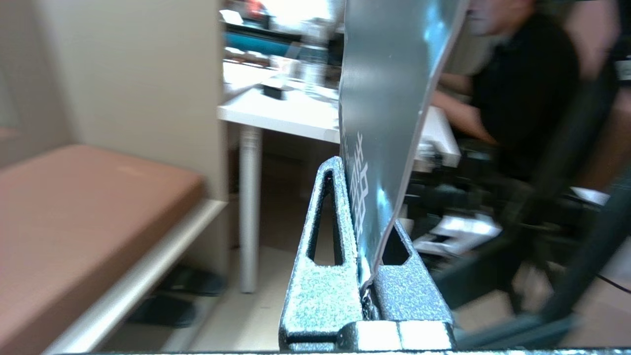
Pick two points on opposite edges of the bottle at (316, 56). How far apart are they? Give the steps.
True span ≈ 8.8 cm
Endpoints: (300, 56), (327, 56)
Span in pixels = 327 - 300 = 27 px
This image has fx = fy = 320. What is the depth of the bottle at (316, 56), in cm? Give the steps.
Depth = focal length * true span / span in pixels = 320 * 8.8 / 27 = 104.3 cm
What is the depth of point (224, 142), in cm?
89.3
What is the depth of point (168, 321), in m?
0.965
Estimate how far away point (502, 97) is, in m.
1.018
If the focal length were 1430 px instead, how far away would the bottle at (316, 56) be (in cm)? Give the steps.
Depth = focal length * true span / span in pixels = 1430 * 8.8 / 27 = 466.1 cm
